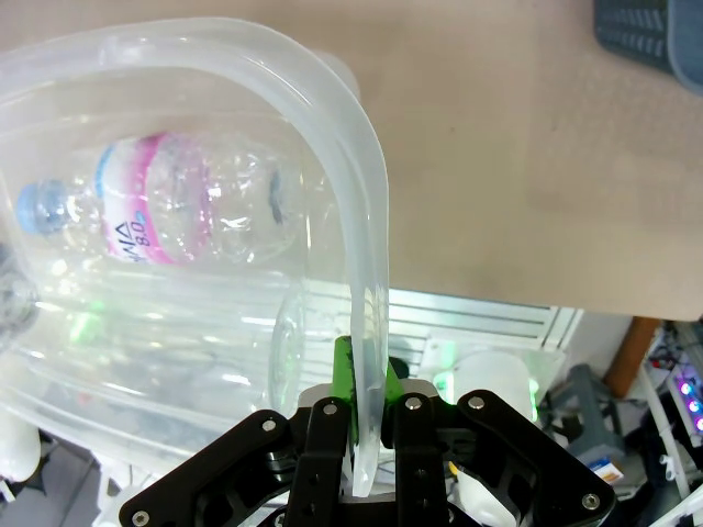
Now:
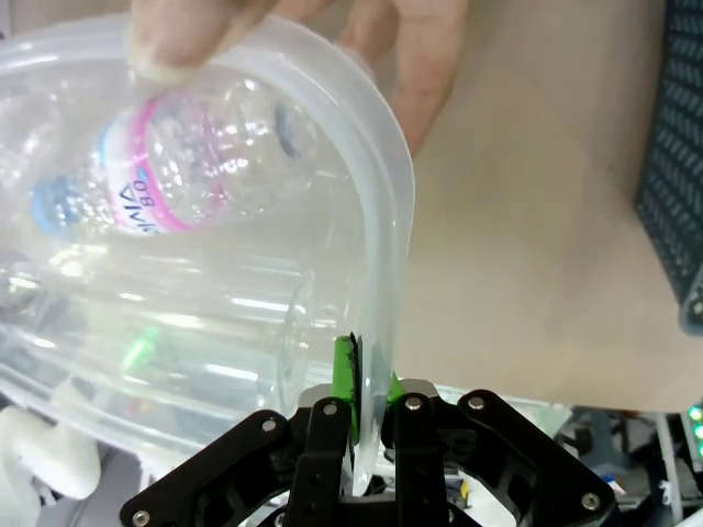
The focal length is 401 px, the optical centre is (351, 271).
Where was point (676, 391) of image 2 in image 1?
[684, 287]
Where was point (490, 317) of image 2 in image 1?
[460, 179]
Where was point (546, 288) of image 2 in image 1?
[518, 134]
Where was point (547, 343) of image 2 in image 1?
[530, 212]
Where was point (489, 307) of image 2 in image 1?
[457, 165]
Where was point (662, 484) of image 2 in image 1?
[664, 459]
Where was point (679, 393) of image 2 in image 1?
[688, 290]
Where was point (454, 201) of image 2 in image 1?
[401, 33]
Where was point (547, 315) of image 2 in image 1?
[525, 172]
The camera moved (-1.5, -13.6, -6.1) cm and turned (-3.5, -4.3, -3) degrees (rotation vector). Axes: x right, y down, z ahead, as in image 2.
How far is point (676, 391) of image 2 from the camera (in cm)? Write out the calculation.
Same point in image 1: (684, 287)
Lens distortion: too large to triangulate
Depth ≈ 37.5 cm
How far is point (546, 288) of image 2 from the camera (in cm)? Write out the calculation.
Same point in image 1: (518, 134)
Lens distortion: too large to triangulate
Depth ≈ 33.5 cm
